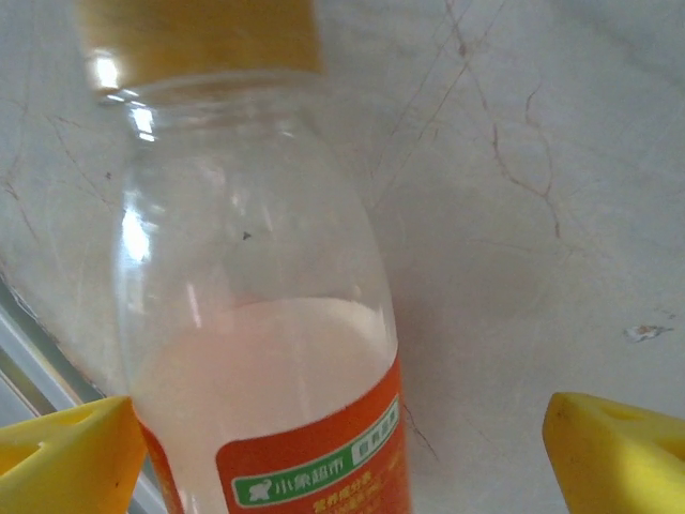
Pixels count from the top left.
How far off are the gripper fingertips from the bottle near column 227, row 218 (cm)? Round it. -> 5 centimeters
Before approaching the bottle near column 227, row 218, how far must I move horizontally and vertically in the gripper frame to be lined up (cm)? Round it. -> 3 centimeters to the left / 4 centimeters up
